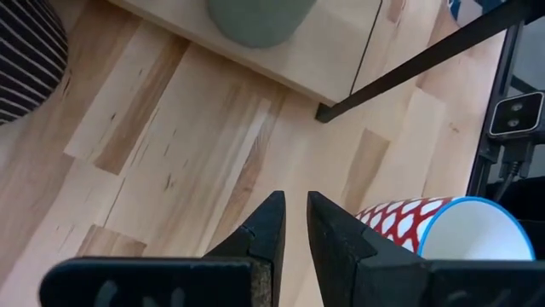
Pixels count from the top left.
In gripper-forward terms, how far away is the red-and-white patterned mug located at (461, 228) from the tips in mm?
Approximately 67 millimeters
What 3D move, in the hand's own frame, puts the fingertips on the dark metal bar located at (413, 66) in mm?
63 millimeters right, then 50 millimeters up, then 56 millimeters forward
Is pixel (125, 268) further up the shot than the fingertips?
No
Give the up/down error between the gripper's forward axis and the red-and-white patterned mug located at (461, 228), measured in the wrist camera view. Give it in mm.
59 millimeters down
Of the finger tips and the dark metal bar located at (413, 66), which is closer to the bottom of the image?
The finger tips
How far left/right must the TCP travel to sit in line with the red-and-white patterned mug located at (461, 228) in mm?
121 millimeters right
